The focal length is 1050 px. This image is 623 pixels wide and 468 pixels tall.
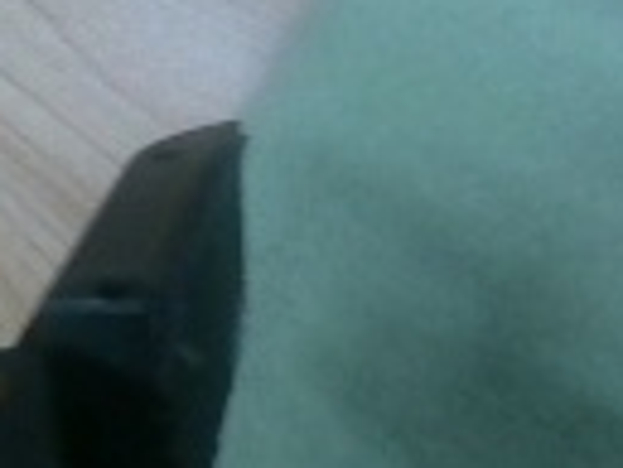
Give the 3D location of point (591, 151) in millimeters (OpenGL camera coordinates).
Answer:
(36, 11, -132)

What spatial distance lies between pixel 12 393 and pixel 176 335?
0.011 metres

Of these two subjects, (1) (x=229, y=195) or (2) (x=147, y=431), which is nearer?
(2) (x=147, y=431)

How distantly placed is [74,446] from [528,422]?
5.9cm

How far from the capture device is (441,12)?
151mm

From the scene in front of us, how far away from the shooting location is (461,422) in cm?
11.5

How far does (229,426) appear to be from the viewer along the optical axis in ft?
0.400

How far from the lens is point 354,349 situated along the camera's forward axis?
0.397ft

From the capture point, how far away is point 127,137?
0.495ft

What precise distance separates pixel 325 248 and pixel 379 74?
0.031 m

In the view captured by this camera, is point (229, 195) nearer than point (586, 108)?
Yes

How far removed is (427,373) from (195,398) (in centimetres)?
4.4

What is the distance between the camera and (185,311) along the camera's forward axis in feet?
0.250

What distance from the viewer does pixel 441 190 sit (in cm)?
13.2

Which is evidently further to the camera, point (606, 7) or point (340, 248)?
point (606, 7)

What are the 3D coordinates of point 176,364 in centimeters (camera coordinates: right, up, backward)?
(-0.9, -0.9, -7.3)

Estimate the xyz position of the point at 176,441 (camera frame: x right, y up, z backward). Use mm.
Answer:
(-9, -14, -73)

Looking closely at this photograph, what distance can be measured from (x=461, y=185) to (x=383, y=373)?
0.028 m

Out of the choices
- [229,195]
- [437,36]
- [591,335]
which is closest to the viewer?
[229,195]

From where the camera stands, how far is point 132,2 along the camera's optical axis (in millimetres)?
157

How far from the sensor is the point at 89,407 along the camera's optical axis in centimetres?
7.2

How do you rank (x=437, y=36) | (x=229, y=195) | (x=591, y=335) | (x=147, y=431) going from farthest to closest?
1. (x=437, y=36)
2. (x=591, y=335)
3. (x=229, y=195)
4. (x=147, y=431)
